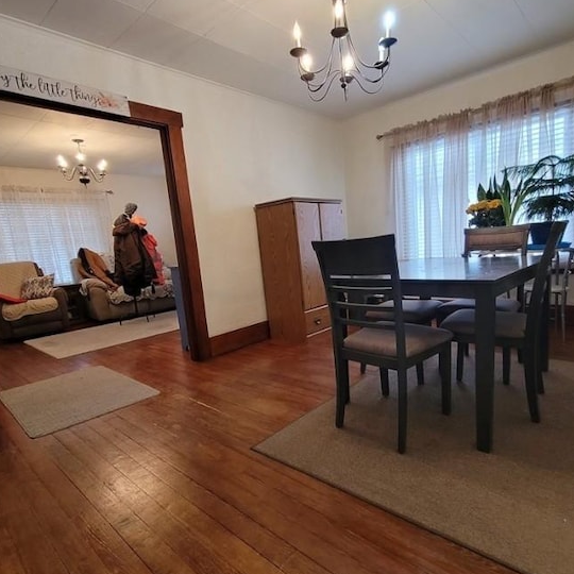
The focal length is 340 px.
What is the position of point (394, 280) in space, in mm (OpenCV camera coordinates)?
(459, -27, 1440)

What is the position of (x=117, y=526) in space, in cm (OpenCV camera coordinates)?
(-63, 89, 127)

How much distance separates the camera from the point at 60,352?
392 cm

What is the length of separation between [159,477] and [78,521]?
322 millimetres

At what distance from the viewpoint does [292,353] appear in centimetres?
315

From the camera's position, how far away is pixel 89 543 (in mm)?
1205

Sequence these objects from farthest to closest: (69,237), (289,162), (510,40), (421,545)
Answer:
(69,237)
(289,162)
(510,40)
(421,545)

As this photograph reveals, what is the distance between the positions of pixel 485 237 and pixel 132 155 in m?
5.10

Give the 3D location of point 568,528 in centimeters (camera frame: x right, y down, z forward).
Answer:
(91, 78, 105)

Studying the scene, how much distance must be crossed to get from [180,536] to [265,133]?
366 cm

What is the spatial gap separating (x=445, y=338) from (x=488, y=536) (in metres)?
0.83

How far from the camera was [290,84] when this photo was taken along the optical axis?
11.5ft

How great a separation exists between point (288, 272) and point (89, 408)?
6.65ft

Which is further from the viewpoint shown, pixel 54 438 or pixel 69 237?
pixel 69 237

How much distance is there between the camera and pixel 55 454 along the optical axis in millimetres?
1816

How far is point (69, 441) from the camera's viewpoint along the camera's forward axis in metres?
1.94

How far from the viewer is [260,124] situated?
12.4 ft

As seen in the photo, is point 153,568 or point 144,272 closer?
point 153,568

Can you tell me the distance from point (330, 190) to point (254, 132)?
4.41 ft

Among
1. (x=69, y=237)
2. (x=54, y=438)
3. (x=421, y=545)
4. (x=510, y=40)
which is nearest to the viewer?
(x=421, y=545)

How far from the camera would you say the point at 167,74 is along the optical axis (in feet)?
9.93

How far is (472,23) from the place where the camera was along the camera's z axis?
2.64 m

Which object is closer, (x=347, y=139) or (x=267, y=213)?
(x=267, y=213)
